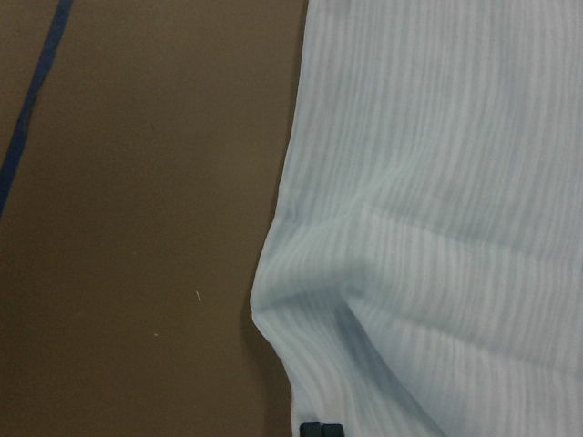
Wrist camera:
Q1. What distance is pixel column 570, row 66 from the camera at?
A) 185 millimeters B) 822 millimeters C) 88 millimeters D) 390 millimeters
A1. A

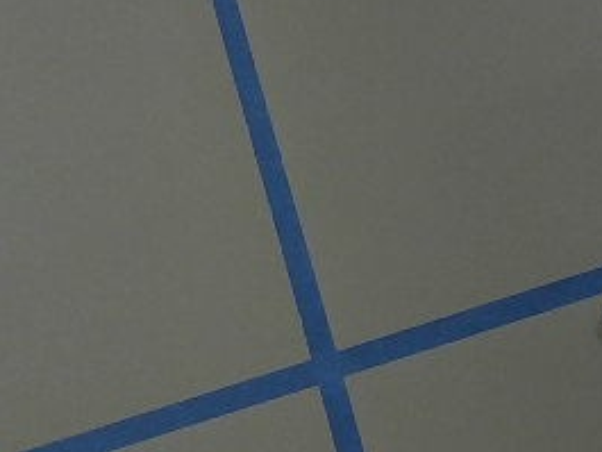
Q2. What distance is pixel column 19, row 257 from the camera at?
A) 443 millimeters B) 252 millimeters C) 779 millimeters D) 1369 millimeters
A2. A

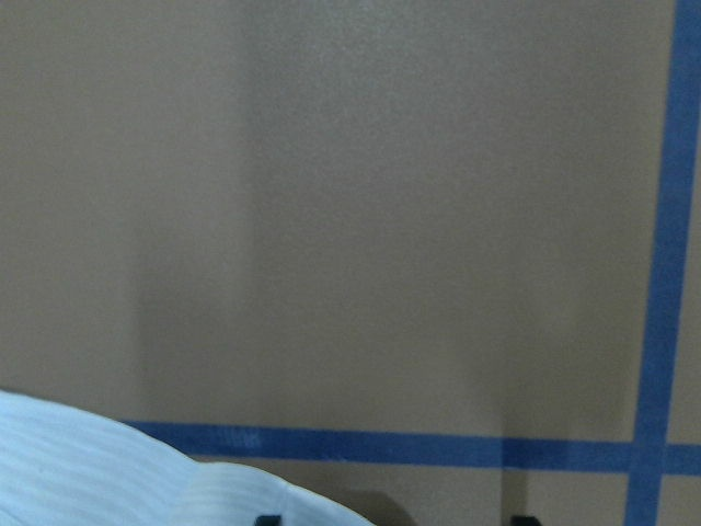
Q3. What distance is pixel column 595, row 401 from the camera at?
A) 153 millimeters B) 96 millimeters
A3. A

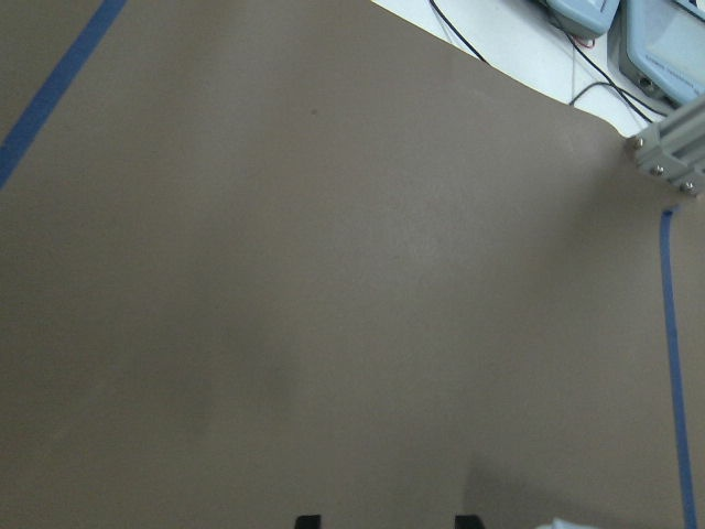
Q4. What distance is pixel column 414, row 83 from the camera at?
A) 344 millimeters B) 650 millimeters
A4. A

